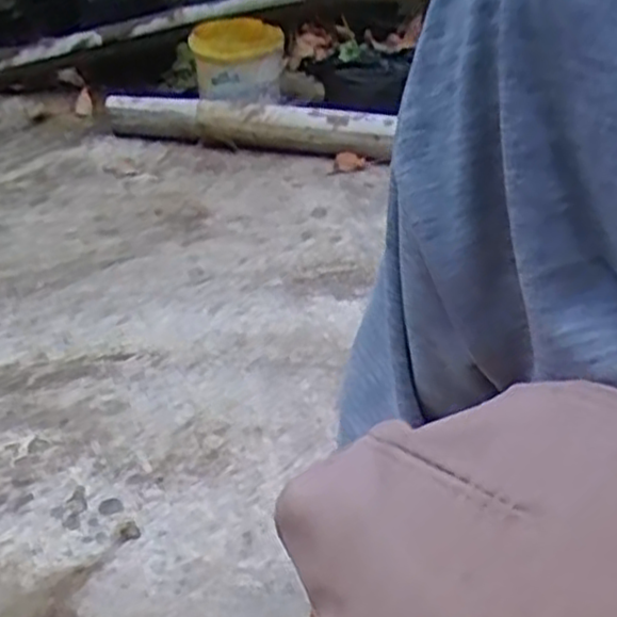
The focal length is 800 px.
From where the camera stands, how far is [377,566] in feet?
0.539

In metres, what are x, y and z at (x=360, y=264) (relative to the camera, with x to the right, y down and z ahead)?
(0.069, -0.058, 1.062)

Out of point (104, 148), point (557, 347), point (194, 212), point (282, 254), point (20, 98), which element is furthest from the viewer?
point (20, 98)

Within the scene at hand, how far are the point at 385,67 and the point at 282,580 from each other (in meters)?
0.989

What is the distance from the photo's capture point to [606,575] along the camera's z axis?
0.150 m

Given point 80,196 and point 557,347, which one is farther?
point 80,196

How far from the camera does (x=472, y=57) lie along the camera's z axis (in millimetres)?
258

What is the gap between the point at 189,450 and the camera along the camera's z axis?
787 millimetres

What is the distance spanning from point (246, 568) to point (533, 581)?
21.79 inches

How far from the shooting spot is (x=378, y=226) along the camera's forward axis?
1.152 m

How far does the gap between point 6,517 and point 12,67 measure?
1.047 m

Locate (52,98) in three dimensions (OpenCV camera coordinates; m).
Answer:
(-0.489, -0.401, 1.530)

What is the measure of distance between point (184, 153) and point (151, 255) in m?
0.328

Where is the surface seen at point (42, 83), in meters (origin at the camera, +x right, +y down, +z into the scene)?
(-0.512, -0.431, 1.539)

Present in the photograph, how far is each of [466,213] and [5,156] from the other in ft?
4.049

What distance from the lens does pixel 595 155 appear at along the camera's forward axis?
241mm

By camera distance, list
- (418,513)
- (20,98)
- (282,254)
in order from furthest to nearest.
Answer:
(20,98), (282,254), (418,513)

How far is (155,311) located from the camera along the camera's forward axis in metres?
0.996

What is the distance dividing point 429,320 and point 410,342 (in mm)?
22

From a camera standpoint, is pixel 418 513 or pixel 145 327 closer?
pixel 418 513

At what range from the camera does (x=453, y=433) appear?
17.8 centimetres

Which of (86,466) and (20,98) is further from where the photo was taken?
(20,98)

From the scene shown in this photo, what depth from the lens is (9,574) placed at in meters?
0.659
